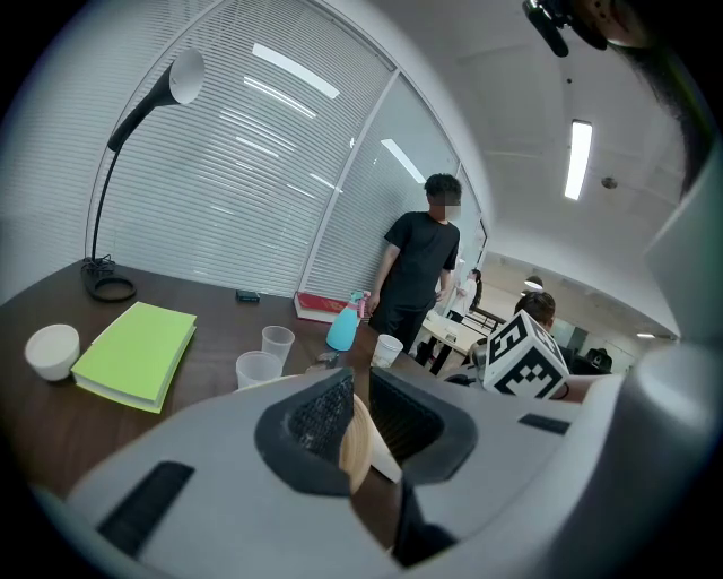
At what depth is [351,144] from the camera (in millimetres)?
749

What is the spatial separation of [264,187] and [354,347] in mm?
730

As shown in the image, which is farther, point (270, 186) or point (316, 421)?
point (270, 186)

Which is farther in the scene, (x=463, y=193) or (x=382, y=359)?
(x=463, y=193)

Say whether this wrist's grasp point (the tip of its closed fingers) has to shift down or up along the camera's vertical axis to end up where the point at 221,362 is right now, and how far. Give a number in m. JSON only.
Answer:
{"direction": "down", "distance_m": 0.094}

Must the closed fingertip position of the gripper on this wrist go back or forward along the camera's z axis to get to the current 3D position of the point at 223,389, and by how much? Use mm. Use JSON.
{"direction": "forward", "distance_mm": 103}

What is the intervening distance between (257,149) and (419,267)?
3.199ft

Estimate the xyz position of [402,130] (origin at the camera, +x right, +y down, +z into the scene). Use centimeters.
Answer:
(28.0, -106.3, 90.0)

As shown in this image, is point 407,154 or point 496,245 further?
point 496,245

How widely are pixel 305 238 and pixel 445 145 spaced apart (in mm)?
1542

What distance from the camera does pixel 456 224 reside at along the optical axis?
70.66 inches

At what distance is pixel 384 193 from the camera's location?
3.285ft

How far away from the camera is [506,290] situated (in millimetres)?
2990

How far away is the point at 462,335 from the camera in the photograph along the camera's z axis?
1303 mm

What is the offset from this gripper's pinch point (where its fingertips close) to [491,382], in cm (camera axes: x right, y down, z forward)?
(11.2, 3.5, 1.2)

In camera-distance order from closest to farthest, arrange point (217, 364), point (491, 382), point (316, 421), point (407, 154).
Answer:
point (316, 421), point (491, 382), point (217, 364), point (407, 154)

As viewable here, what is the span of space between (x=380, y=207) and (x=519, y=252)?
313.7 centimetres

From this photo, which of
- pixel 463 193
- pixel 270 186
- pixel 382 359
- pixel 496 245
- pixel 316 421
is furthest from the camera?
pixel 496 245

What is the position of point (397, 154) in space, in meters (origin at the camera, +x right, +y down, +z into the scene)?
(0.235, -0.877, 0.947)

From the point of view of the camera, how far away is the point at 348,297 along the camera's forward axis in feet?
3.628

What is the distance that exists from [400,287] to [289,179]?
80.5 cm

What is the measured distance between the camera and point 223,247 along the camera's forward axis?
57.5 centimetres

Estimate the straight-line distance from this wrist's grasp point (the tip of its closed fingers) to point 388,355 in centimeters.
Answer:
36.6

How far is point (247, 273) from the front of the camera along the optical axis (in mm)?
673

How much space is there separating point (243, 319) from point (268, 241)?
1.307 feet

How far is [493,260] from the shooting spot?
3.136 metres

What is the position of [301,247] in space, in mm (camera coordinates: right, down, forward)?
(-296, -197, 799)
